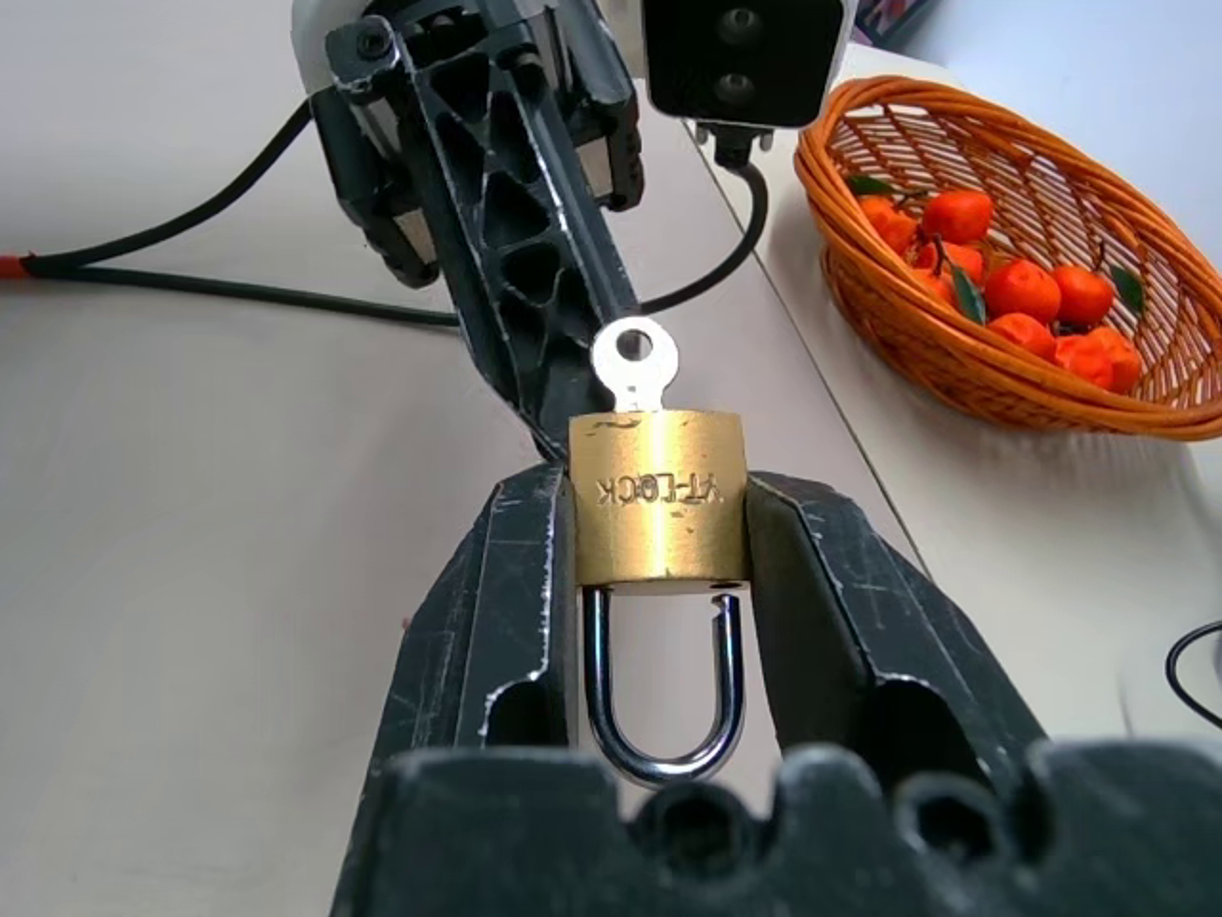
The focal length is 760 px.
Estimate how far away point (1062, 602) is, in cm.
34.6
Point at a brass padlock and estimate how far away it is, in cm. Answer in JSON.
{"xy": [655, 491], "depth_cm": 9.4}
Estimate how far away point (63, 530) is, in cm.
21.3
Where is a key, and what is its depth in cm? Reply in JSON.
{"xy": [634, 365], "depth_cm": 10.5}
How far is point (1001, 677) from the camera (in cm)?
6.3
